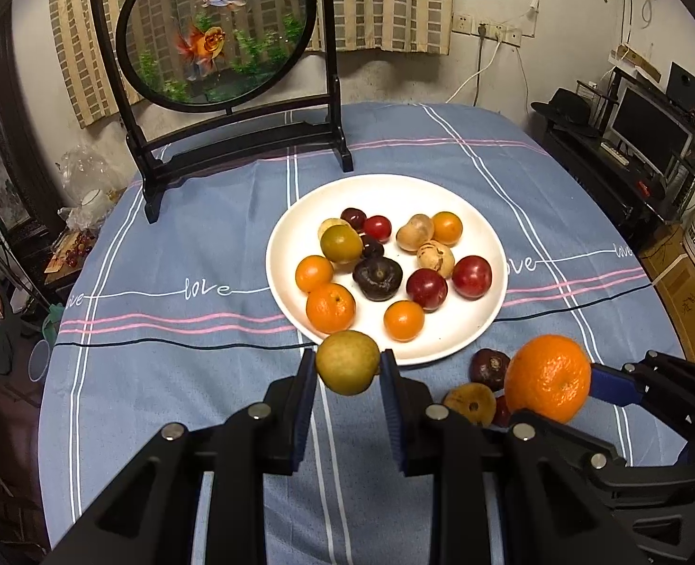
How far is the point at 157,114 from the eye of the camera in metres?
0.829

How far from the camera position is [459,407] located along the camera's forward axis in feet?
0.654

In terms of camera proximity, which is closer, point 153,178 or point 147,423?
point 147,423

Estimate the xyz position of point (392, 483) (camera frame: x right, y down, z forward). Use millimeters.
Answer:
(36, 161, 191)

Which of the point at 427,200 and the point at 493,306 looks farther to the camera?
the point at 427,200

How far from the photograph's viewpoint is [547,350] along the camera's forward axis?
103mm

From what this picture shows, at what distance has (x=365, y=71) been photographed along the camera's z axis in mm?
875

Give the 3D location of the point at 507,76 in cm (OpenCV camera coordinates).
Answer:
(68.6, -87.9, 87.0)

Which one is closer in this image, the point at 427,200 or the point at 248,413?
the point at 248,413

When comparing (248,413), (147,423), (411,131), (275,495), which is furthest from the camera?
(411,131)

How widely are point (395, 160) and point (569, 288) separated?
1.061 ft

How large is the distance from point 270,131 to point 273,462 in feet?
1.573

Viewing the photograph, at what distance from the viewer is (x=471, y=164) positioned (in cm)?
42.1

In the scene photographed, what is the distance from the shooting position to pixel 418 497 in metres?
0.181

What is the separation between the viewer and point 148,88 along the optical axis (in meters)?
0.286

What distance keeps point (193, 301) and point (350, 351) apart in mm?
255

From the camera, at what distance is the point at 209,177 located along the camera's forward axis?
1.463ft

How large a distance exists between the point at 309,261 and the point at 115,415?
0.272 metres

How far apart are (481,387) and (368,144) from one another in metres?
0.426

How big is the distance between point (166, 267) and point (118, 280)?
8.5 centimetres

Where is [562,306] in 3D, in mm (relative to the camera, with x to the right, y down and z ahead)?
(250, 28, 271)

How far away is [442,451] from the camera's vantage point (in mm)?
62

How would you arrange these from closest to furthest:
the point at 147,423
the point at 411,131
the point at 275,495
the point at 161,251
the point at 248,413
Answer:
the point at 248,413 → the point at 275,495 → the point at 147,423 → the point at 161,251 → the point at 411,131
